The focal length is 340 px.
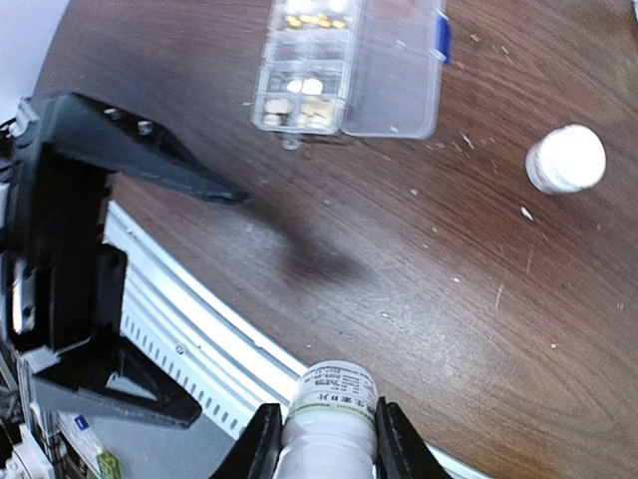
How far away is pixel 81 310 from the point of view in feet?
0.453

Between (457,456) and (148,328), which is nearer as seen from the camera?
(457,456)

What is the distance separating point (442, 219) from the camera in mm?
212

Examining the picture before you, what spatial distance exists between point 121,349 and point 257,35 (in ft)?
0.837

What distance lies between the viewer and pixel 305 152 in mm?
242

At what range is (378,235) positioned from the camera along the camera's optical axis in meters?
0.228

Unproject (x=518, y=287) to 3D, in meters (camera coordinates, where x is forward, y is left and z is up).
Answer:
(0.196, -0.129, -0.033)

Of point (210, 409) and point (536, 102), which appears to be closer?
point (536, 102)

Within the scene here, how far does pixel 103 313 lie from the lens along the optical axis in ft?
0.490

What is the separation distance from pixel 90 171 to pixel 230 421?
0.268 metres

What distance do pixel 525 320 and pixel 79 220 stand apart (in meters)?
0.265

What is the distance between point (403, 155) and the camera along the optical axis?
0.713 ft

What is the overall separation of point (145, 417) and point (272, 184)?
0.185 meters

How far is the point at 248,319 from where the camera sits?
27.1cm

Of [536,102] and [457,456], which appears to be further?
[457,456]

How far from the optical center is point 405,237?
222 millimetres

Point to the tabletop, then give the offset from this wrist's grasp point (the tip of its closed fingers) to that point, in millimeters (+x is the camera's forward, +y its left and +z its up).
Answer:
(479,299), offset (114, -102, 13)

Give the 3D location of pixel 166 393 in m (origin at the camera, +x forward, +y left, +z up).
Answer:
(0.129, 0.070, -0.069)

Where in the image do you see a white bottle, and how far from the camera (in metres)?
(331, 399), 0.088 metres
